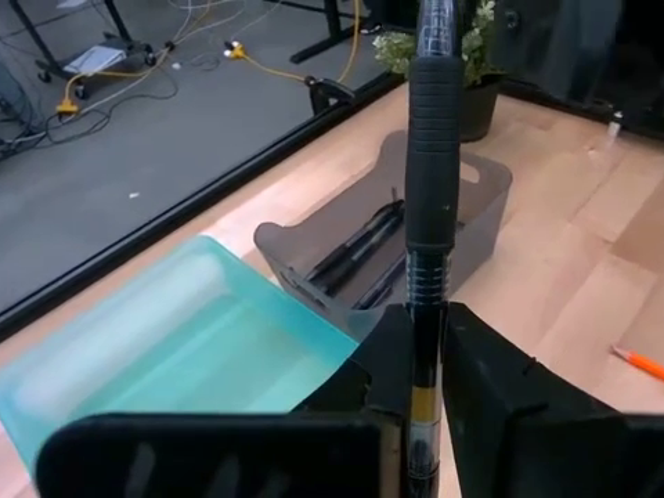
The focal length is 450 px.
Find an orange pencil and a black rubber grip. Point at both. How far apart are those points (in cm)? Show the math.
Orange pencil: at (638, 360), depth ≈ 34.0 cm
Black rubber grip: at (435, 71), depth ≈ 8.0 cm
Offset across the image ≈ 22.2 cm
Depth offset = 34.0 - 8.0 = 26.0 cm
Distance = sqrt(offset across the image^2 + depth offset^2) = sqrt(22.2^2 + 26.0^2) = 34.2 cm
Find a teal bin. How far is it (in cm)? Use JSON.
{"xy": [198, 343], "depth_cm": 39.2}
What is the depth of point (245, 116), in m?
2.488
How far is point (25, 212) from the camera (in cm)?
208.3
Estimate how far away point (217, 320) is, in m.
0.408
